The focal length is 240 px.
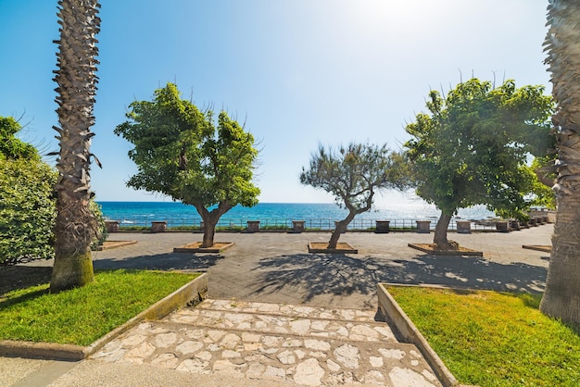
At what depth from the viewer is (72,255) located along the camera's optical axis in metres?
4.83

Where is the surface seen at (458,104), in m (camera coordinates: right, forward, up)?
(7.29, 10.24, 3.88)

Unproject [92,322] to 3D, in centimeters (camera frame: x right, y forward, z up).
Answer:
(-293, 351, -192)

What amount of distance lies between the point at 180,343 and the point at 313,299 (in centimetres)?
324

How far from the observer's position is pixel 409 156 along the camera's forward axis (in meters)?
12.1

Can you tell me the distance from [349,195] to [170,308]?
9.48 metres

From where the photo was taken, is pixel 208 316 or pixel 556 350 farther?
pixel 208 316

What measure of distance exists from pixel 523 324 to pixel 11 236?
9325 mm

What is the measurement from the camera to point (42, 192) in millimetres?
5480

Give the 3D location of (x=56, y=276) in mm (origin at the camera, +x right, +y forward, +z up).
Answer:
(-4672, 4719, -1656)

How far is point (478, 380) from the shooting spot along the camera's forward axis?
248cm

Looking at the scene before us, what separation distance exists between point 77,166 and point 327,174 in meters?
9.35

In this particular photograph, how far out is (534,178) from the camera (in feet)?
32.8

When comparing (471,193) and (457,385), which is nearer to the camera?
(457,385)

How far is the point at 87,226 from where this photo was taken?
500 cm

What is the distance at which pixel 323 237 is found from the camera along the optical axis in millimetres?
16203

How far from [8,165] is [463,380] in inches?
358

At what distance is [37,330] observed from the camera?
323 centimetres

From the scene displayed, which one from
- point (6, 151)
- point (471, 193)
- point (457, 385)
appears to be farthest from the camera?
point (471, 193)

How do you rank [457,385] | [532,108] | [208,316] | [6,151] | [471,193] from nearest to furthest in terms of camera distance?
1. [457,385]
2. [208,316]
3. [6,151]
4. [532,108]
5. [471,193]

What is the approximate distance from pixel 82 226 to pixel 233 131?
692 cm

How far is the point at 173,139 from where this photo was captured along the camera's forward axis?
33.0 ft
